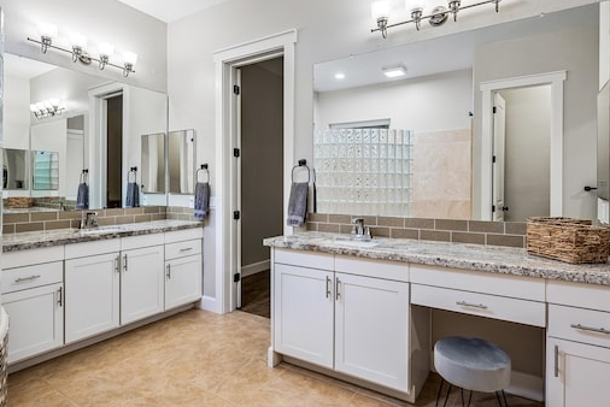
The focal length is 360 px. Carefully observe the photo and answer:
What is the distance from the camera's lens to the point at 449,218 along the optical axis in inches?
95.4

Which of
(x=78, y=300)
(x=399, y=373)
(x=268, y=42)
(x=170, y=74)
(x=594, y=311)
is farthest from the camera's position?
(x=170, y=74)

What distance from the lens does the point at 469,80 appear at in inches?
92.3

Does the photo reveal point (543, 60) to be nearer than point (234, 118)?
Yes

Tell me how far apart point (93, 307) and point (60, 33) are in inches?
90.9

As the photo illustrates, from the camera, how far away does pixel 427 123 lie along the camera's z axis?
2469 millimetres

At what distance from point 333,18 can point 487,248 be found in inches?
79.5

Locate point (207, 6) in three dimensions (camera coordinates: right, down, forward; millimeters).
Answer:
(-964, -1950, 3493)

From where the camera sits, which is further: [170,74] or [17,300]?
[170,74]

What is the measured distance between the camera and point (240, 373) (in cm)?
244

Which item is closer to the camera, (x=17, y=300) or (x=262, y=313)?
(x=17, y=300)

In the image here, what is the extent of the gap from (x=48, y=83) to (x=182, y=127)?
1205 millimetres

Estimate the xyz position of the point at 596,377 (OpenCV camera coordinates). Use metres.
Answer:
(1.21, 0.73, 1.59)

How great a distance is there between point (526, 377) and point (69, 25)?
429 cm

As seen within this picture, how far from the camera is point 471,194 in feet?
7.72

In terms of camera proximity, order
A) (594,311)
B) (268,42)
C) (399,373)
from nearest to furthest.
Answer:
(594,311) < (399,373) < (268,42)

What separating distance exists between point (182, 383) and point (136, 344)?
78cm

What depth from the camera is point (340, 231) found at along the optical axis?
2.81 meters

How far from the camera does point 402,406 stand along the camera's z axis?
6.91 feet

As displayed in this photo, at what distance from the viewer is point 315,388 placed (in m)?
2.29

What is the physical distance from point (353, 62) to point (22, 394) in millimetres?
3070

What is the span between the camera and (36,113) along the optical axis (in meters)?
2.80

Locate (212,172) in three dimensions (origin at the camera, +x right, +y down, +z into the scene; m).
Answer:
(-0.91, -0.30, 3.52)
